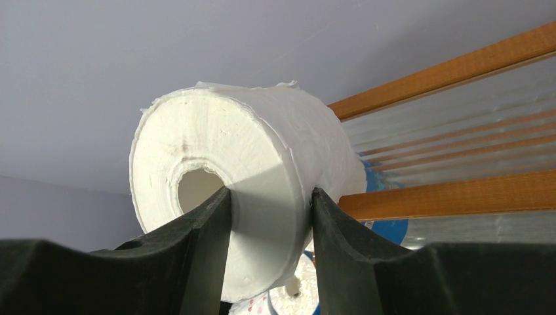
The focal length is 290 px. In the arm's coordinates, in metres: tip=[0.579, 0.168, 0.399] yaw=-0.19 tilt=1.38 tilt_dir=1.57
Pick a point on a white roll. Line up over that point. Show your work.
White roll: at (256, 140)
Where the gripper would land: (272, 191)
Error right in the picture ≈ 0.020 m, ignoring height (the point only appears left of the landing spot because of the viewpoint)
Error up in the picture ≈ 0.011 m
Picture right, in the arm's axes = (cos(yaw), sin(yaw)) = (cos(-0.19), sin(-0.19)) = (0.982, -0.189)
Picture up, in the arm's axes = (-sin(yaw), cos(yaw)) = (0.189, 0.982)
Move = error right × picture right + error up × picture up = 0.020 × (0.982, -0.189) + 0.011 × (0.189, 0.982) = (0.022, 0.007) m
New position = tip + move = (0.579, 0.168) + (0.022, 0.007) = (0.601, 0.175) m
Length of the move = √(0.022² + 0.007²) = 0.023 m
Lined up before moving (within 0.02 m)? 0.023 ≥ 0.02, so no
